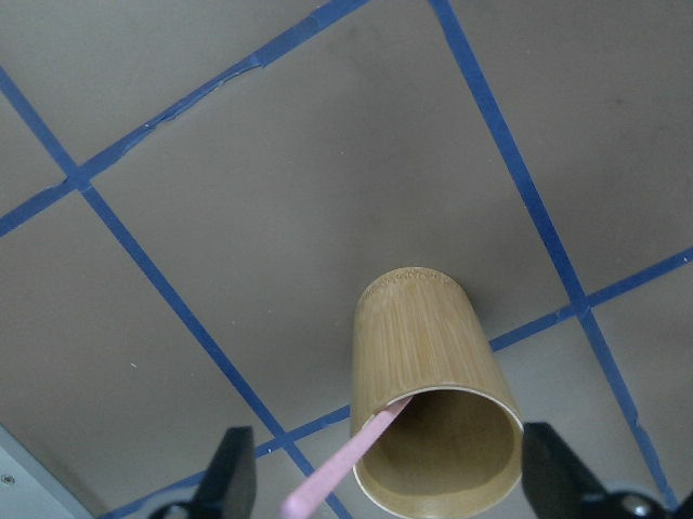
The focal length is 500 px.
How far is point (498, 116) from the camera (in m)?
0.291
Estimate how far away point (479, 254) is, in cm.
32.4
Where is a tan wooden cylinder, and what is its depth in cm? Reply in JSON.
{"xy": [446, 460], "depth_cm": 26.8}
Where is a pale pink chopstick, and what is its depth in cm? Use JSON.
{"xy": [306, 497], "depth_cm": 13.4}
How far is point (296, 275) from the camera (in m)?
0.332
